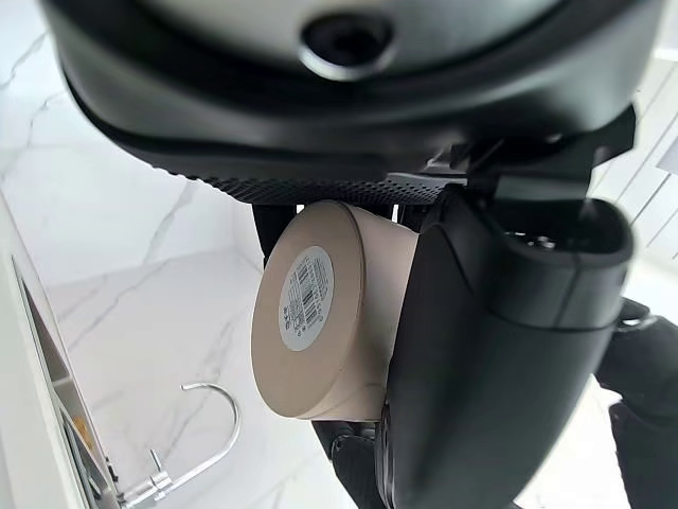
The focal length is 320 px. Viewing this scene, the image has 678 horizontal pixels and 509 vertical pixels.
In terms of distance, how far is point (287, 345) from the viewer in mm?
108

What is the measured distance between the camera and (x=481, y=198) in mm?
61

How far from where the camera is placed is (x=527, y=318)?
0.183 ft

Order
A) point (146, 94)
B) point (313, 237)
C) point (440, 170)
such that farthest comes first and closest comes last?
point (313, 237)
point (440, 170)
point (146, 94)

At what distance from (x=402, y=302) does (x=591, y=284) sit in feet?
0.156

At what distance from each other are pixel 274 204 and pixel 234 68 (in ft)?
0.188

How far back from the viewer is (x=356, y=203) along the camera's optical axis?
0.104 meters

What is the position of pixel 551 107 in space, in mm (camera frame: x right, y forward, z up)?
(32, 52, 26)

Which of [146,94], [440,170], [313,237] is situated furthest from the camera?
[313,237]

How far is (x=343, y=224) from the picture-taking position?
9.9 cm

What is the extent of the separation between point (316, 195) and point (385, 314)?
0.043m

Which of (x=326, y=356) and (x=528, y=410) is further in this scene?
(x=326, y=356)

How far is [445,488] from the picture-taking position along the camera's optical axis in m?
0.071

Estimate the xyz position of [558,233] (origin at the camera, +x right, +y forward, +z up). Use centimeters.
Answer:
(3.8, 6.0, 0.6)

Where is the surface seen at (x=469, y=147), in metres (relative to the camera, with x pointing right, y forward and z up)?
(0.022, 0.061, 0.023)

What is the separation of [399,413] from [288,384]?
0.041 m

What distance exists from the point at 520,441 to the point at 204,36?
0.091 m

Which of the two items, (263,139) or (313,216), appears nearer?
(263,139)

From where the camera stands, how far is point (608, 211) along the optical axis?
6.1 cm

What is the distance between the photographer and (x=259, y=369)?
0.382ft

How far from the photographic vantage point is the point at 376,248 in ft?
0.314

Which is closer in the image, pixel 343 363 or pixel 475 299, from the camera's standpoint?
pixel 475 299

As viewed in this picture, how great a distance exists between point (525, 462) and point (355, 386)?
1.70 inches
